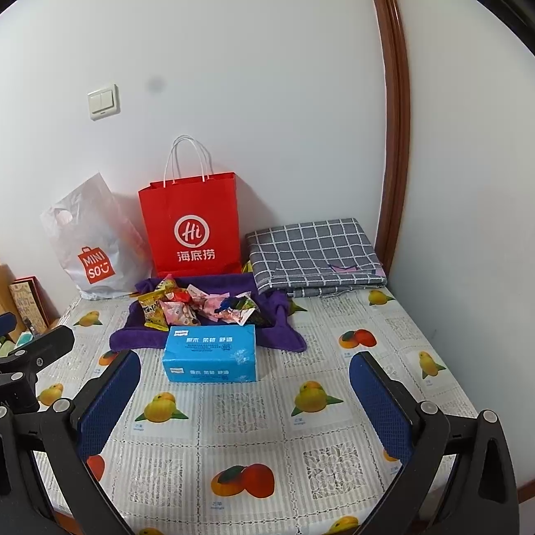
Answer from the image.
The image puts the purple cloth seen at (280, 337) at a depth of 465 mm.
A grasp on the blue tissue pack requires a jaw opening of about 100 mm.
For the grey checked cloth seen at (312, 259) versus the blue tissue pack, the deeper object is the grey checked cloth.
